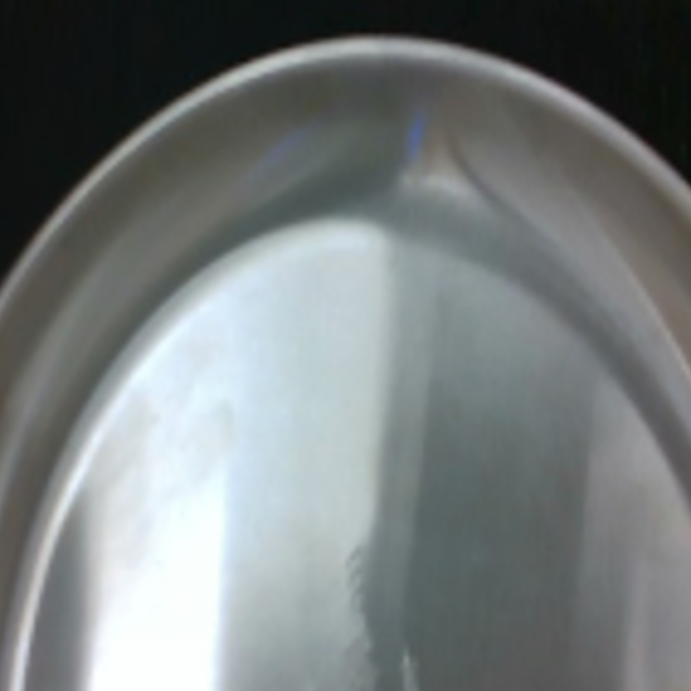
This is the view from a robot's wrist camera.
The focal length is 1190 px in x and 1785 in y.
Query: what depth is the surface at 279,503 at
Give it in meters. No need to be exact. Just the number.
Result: 0.20
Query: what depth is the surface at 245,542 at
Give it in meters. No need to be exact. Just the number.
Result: 0.20
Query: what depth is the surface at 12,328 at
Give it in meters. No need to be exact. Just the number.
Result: 0.20
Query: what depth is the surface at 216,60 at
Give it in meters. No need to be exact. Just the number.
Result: 0.21
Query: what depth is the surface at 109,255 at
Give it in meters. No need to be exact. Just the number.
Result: 0.20
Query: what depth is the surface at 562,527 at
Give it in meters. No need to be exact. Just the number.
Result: 0.20
